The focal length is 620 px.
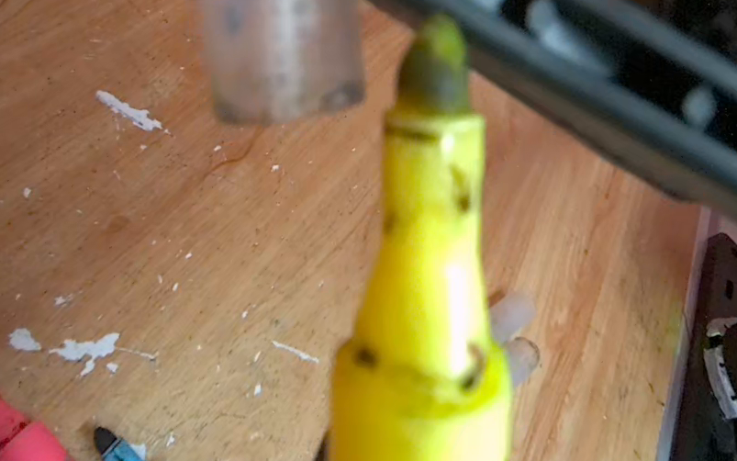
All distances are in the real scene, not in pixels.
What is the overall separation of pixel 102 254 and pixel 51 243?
1.7 centimetres

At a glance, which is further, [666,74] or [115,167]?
[115,167]

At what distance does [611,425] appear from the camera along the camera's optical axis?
0.330 m

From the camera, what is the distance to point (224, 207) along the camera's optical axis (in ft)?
0.881

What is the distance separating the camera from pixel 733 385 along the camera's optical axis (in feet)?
1.177

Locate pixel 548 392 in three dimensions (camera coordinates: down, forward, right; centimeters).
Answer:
(7.0, 31.8, 8.8)

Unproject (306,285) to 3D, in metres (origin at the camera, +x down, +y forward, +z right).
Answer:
(0.019, 0.274, -0.026)

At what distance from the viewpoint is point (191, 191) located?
0.263 m

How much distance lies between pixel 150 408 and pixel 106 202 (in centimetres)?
7.3

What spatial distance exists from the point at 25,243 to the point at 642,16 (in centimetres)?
23.0

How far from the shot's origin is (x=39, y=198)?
234 mm

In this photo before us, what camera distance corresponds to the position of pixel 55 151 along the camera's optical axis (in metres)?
0.242

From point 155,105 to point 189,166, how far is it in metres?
0.030

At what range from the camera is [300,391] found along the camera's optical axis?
258 millimetres

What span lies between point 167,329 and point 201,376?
0.020 m

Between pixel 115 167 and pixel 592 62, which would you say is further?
pixel 115 167

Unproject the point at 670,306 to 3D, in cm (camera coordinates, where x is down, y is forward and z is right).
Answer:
(4.0, 38.6, 18.5)

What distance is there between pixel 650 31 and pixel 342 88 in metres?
0.028

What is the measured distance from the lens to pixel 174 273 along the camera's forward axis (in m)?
0.249

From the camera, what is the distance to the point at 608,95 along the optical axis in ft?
0.165
